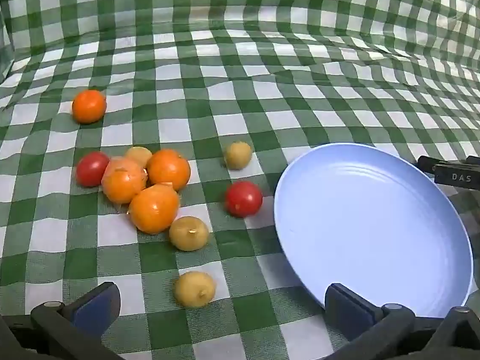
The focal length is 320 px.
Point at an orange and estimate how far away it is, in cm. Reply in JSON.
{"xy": [153, 208], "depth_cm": 23.7}
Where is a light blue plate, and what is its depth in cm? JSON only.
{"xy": [361, 219], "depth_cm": 27.4}
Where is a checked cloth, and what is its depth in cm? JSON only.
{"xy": [283, 39], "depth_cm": 47.3}
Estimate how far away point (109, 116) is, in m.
0.333
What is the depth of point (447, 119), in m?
0.411
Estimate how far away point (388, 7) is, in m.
0.492
